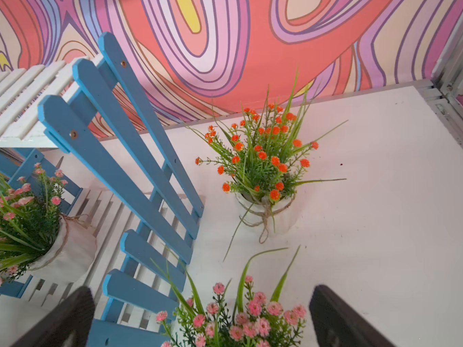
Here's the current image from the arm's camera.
<question>Is the separation between the white pot seen at 66,262 and the tool tip below 6.6 in? (Y/N)</question>
<answer>N.</answer>
